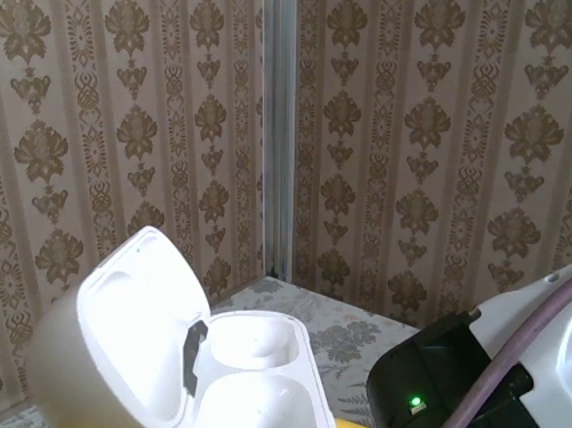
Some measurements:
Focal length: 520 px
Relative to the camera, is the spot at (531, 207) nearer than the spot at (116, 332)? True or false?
False
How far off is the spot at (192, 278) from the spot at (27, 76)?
56.6 centimetres
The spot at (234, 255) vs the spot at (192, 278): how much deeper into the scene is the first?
82.3 centimetres
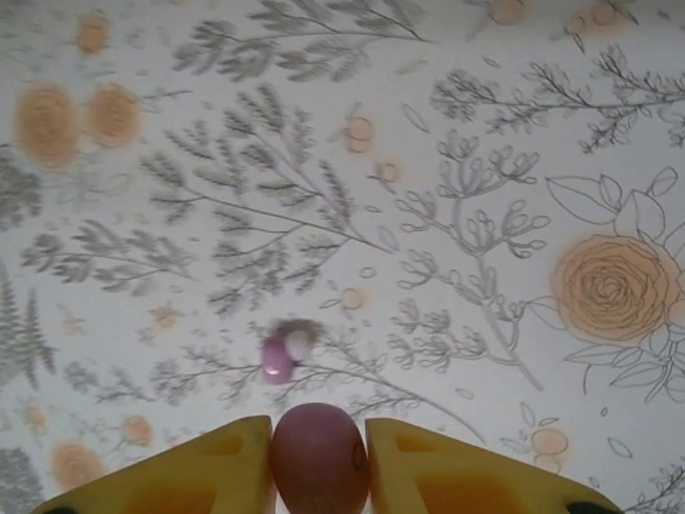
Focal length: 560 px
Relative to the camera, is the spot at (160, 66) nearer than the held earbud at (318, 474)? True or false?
False
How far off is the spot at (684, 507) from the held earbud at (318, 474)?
19.1 centimetres
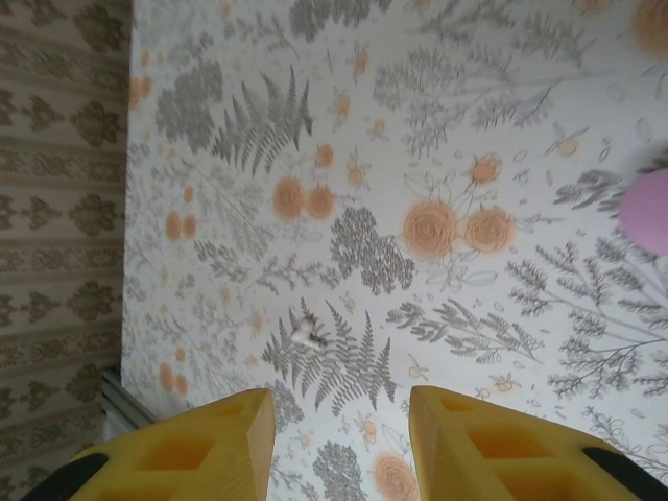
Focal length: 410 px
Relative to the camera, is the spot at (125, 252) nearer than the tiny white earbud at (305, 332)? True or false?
False
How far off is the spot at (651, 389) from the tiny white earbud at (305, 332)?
23.8 centimetres
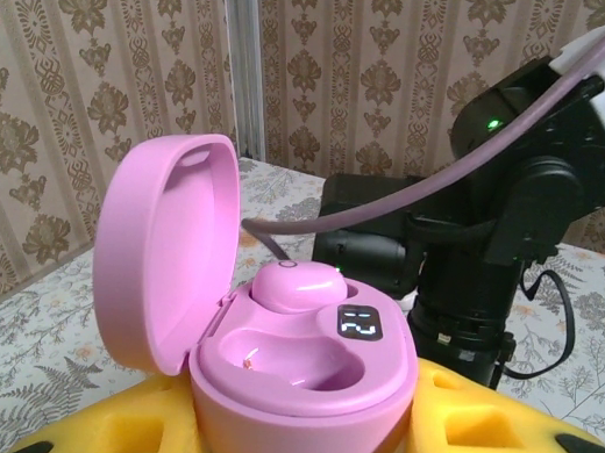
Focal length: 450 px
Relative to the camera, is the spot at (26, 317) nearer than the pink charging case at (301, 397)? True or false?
False
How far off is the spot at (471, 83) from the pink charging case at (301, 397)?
67.0 centimetres
